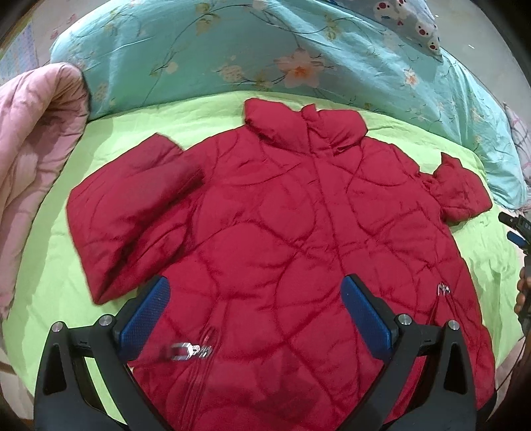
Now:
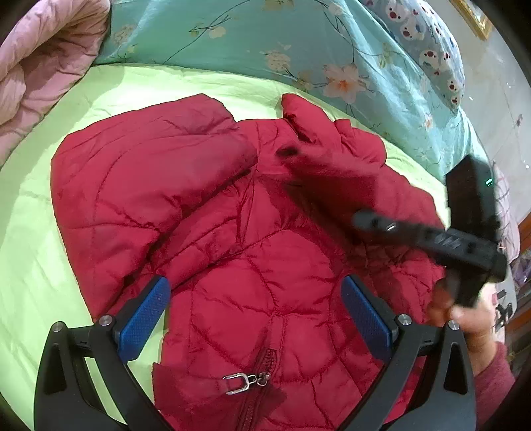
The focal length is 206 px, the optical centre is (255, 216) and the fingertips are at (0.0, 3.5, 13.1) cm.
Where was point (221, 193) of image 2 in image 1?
[175, 206]
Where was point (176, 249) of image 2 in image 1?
[141, 251]
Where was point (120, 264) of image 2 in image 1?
[104, 264]
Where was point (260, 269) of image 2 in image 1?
[207, 261]
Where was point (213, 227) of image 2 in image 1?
[164, 234]
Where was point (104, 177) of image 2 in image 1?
[93, 213]
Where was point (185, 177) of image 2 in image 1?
[138, 202]
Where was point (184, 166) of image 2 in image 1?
[137, 195]
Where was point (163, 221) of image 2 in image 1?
[125, 234]
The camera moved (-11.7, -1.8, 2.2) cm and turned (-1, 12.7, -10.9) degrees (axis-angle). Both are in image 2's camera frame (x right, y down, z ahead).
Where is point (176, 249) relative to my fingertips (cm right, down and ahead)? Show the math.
Match in image 1: (141, 251)
Lens distortion: too large to triangulate
Estimated depth: about 15.1 cm
Right of the camera: about -6.2 cm
Down from the camera: about 2.6 cm
From the fingertips = (right, down, depth) - fingertips = (-6.2, 2.6, 15.1) - (0.0, 3.5, 13.1) = (-6.2, -0.9, 2.0) cm
Would the fingertips close on that exact spot? no
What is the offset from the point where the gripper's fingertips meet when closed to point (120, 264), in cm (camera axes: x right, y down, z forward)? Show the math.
Match in image 1: (104, 264)
Lens distortion: too large to triangulate
Estimated depth: about 11.3 cm
Right of the camera: about -9.0 cm
Down from the camera: about 3.2 cm
From the fingertips = (right, down, depth) - fingertips = (-9.0, 3.2, 11.3) - (0.0, 3.5, 13.1) = (-9.0, -0.3, -1.8) cm
Would the fingertips close on that exact spot? no
